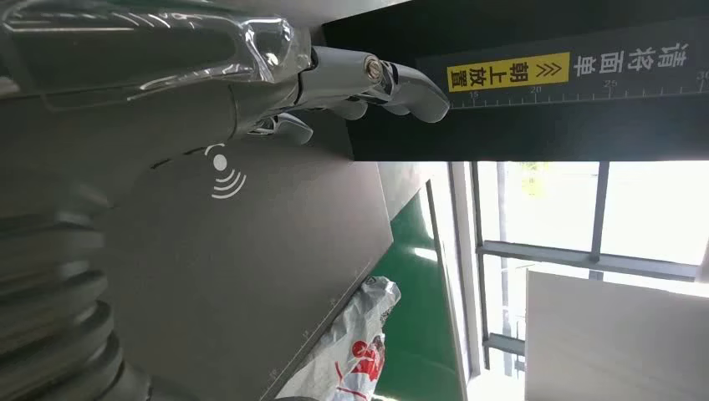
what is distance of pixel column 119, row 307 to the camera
7.7 in
